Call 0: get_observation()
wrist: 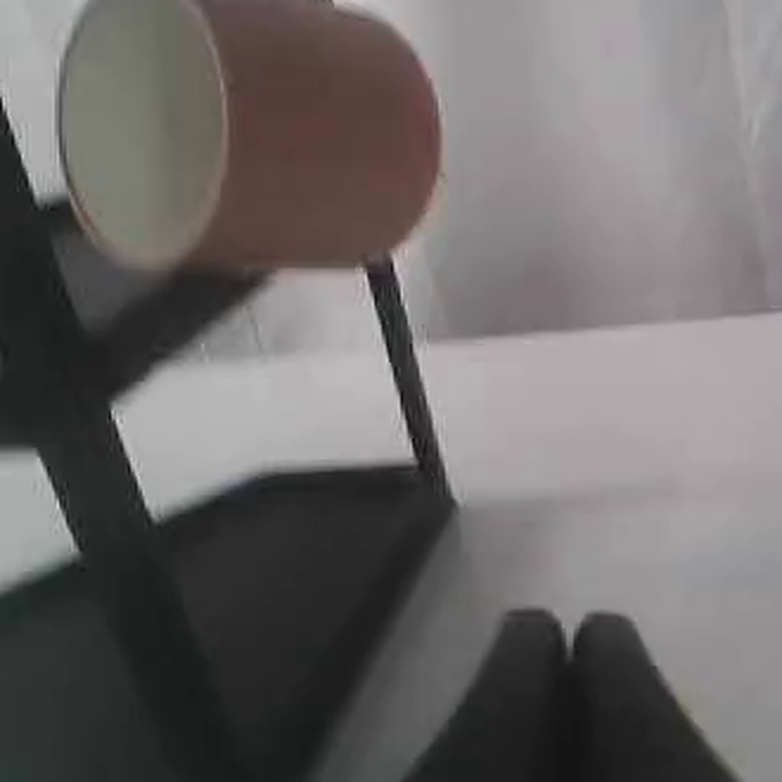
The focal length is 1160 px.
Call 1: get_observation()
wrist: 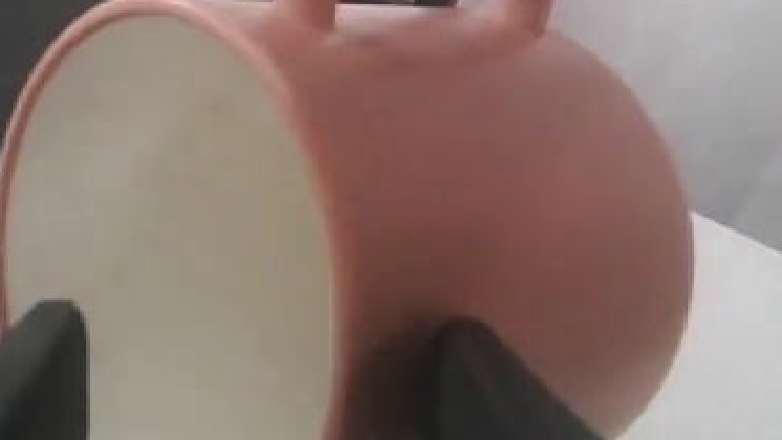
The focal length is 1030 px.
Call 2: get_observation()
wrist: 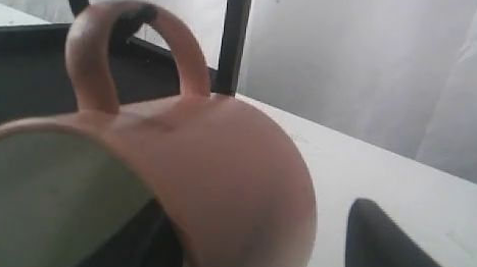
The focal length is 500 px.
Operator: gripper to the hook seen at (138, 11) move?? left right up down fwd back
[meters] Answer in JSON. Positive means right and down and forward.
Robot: {"right_m": -0.032, "down_m": -0.047, "forward_m": 0.029}
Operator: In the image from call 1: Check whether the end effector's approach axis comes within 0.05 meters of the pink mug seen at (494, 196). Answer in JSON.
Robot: {"answer": true}
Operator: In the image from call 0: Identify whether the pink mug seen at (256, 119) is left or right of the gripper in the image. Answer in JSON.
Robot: {"answer": "left"}
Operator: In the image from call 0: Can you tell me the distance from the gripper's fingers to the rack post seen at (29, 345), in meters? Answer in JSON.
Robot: {"answer_m": 0.242}
